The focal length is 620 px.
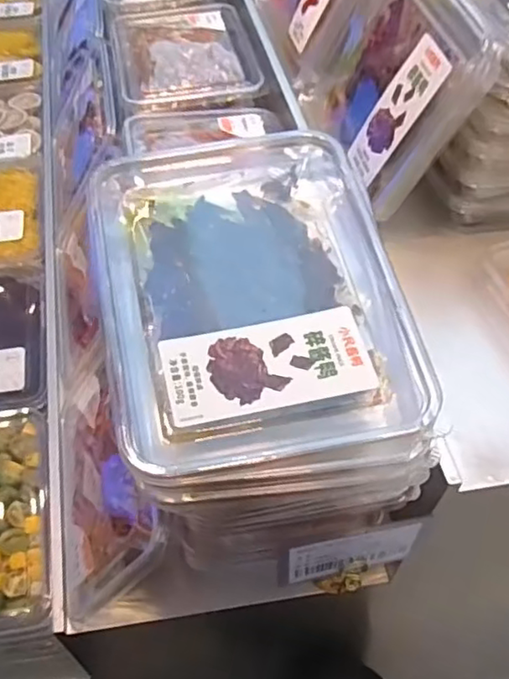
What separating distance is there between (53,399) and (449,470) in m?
0.372

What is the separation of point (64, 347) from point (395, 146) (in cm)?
34.4

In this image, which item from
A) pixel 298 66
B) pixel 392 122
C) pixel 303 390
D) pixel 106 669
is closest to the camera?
pixel 303 390

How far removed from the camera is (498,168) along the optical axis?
507mm

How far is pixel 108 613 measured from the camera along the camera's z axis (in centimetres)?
44.5

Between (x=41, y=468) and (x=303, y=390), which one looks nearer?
(x=303, y=390)

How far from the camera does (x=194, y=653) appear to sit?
1064 millimetres

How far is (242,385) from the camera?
30.1cm

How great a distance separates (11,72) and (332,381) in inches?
37.78

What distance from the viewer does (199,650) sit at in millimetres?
1067

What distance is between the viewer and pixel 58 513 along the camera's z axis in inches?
19.47

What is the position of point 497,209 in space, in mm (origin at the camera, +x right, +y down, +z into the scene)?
(195, -102, 535)

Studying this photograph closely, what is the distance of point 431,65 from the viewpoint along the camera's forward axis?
0.468 meters

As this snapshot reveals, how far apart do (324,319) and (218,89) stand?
452 millimetres

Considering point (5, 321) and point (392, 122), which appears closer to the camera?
point (392, 122)

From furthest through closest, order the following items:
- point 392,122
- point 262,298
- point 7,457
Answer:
point 7,457 → point 392,122 → point 262,298

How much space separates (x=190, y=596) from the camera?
1.502 feet

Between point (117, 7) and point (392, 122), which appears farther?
point (117, 7)

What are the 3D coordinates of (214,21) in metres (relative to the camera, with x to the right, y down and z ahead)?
(-0.050, -0.367, 0.780)

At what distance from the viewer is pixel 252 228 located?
376 millimetres

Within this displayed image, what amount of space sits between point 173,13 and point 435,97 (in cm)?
45.7

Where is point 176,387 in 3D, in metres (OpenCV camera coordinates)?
(-0.038, 0.024, 0.299)
